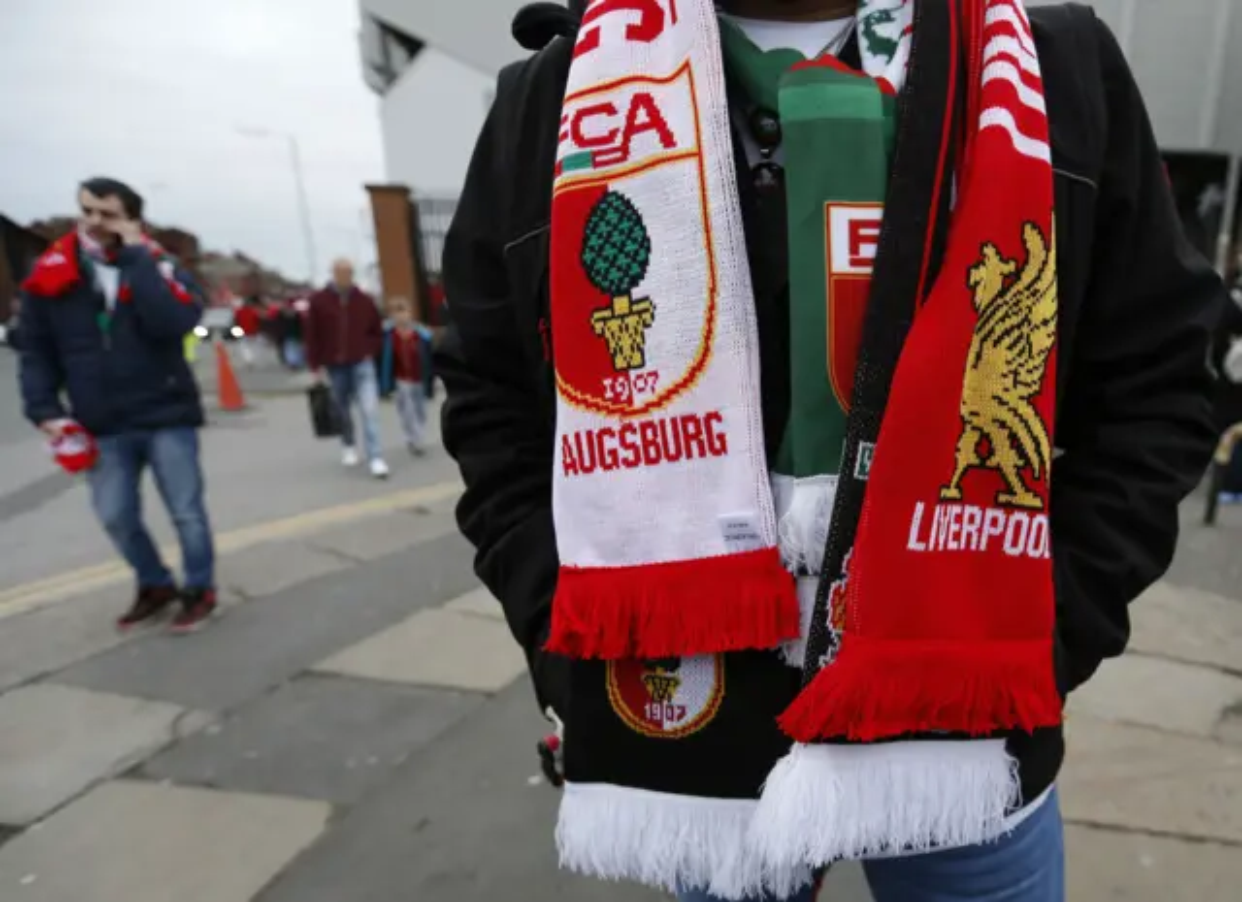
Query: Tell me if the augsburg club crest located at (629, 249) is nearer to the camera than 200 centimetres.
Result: Yes.
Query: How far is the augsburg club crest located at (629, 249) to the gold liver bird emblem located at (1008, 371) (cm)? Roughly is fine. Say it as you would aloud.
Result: Thirty-five centimetres.
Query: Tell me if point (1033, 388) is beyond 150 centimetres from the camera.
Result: No.
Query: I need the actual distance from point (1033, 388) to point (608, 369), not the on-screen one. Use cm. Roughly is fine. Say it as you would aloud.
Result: Thirty-eight centimetres.
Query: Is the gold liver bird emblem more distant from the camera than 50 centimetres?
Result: Yes.
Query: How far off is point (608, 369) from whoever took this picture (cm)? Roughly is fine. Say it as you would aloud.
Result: One hundred six centimetres.
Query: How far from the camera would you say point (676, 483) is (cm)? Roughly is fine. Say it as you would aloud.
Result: One hundred four centimetres.
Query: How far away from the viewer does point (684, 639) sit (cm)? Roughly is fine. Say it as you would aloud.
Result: One hundred two centimetres.
